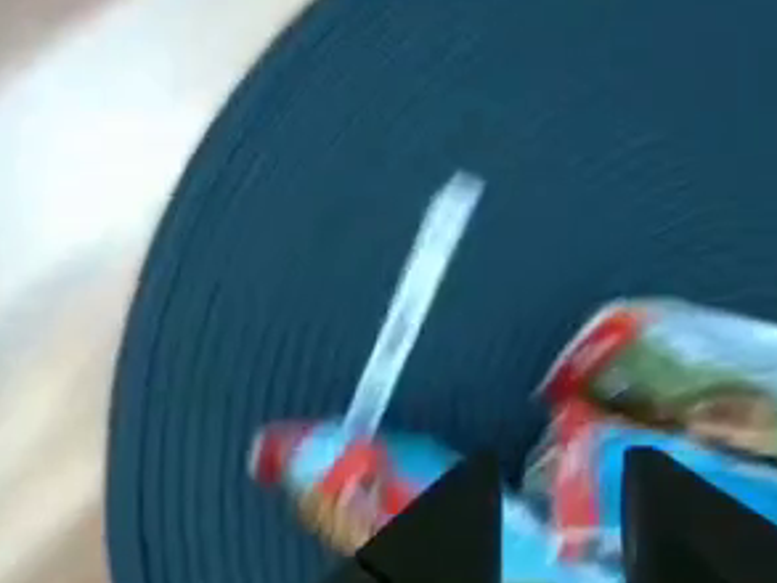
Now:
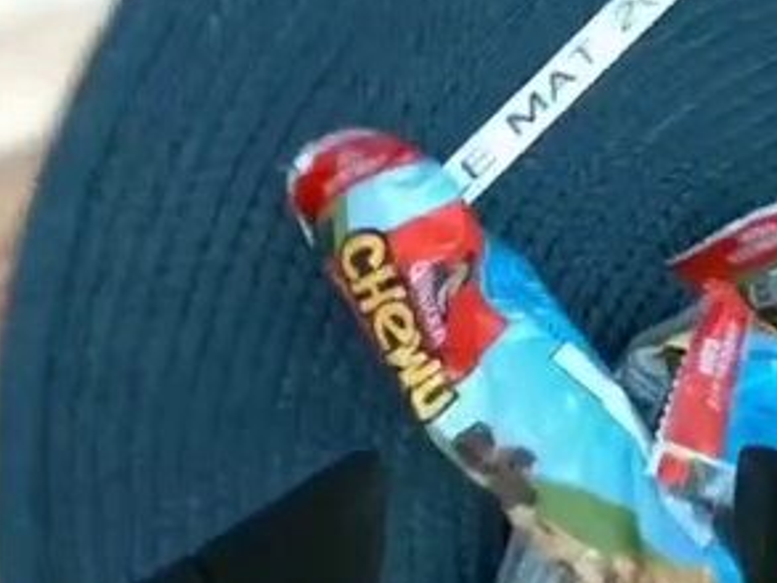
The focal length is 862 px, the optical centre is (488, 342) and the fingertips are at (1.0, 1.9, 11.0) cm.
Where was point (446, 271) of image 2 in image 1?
[370, 478]
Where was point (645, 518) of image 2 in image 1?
out of view
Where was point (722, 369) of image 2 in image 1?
[586, 462]
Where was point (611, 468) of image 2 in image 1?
[532, 564]
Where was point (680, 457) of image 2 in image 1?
[574, 537]
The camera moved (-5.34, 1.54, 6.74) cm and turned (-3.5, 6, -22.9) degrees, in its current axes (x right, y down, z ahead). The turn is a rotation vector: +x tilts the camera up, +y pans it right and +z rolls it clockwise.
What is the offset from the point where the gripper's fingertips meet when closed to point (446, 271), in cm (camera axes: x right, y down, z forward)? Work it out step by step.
Match in image 1: (370, 478)
Lens distortion: small
With the camera's turn undone = (370, 478) rotated by (3.5, -6, 22.9) degrees = (245, 353)
Disparity in x = 245 - 446 = -201 px
Pixels from centre = 245 - 488 = -243 px
Depth = (focal length * move right - pixels from centre * move ahead) / disparity = (862 * (-5.34) - (-243) * 6.74) / (-201) = (-4603.08 - (-1637.82)) / (-201) = -2965.26 / (-201) = 14.8 cm
Right of the camera = (x - centre x) * depth / focal length = (446 - 488) * 14.8 / 862 = -0.7 cm
Down from the camera = (y - centre y) * depth / focal length = (271 - 342) * 14.8 / 862 = -1.2 cm
Offset = (right, down, depth) - fingertips = (-0.7, -1.2, 14.8) - (1.0, 1.9, 11.0) = (-1.7, -3.1, 3.8) cm
If I closed now, would that point be between the fingertips? no
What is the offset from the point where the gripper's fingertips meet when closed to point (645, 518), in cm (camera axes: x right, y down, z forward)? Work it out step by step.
Match in image 1: out of view, so can't triangulate
Depth: about 15.3 cm
Right of the camera = (x - centre x) * depth / focal length = (645 - 488) * 15.3 / 862 = 2.8 cm
Down from the camera = (y - centre y) * depth / focal length = (518 - 342) * 15.3 / 862 = 3.1 cm
Offset = (right, down, depth) - fingertips = (2.8, 3.1, 15.3) - (1.0, 1.9, 11.0) = (1.8, 1.2, 4.3) cm
If I closed now, would that point be between the fingertips? no
